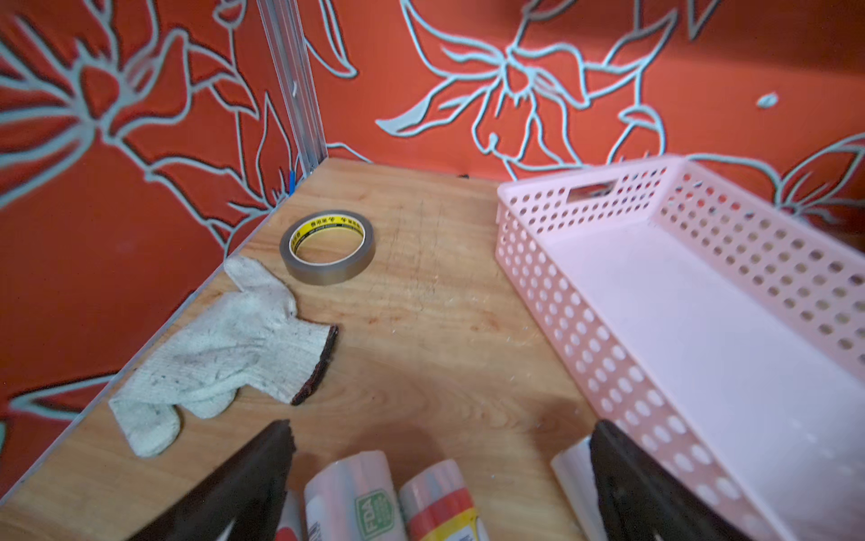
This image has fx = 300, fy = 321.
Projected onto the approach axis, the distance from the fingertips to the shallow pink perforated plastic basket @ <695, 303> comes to 200 millimeters.
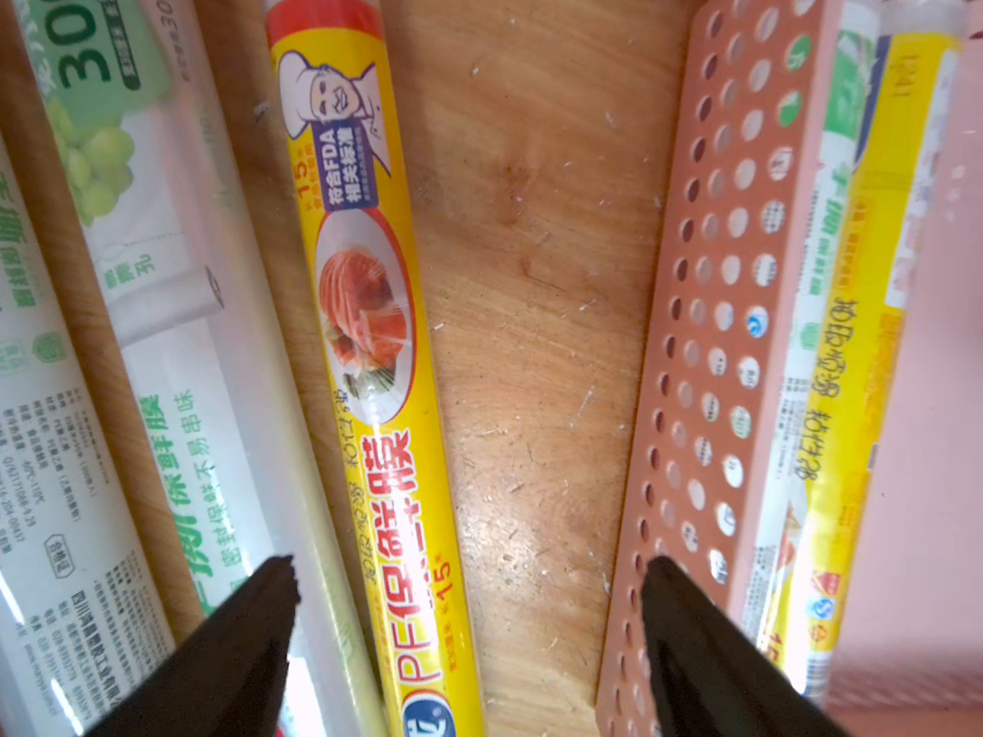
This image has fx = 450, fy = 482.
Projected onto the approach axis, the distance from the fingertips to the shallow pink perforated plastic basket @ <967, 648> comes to 80 millimeters.
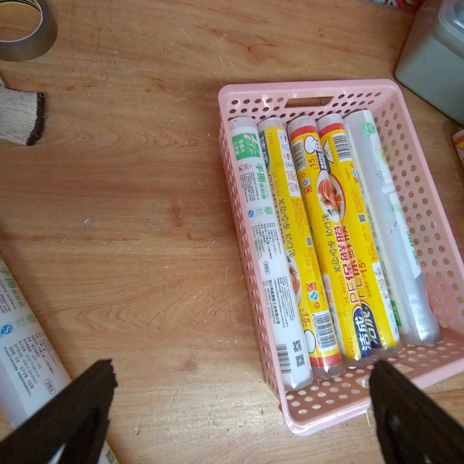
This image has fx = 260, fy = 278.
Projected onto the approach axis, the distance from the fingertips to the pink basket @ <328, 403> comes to 89 millimeters.
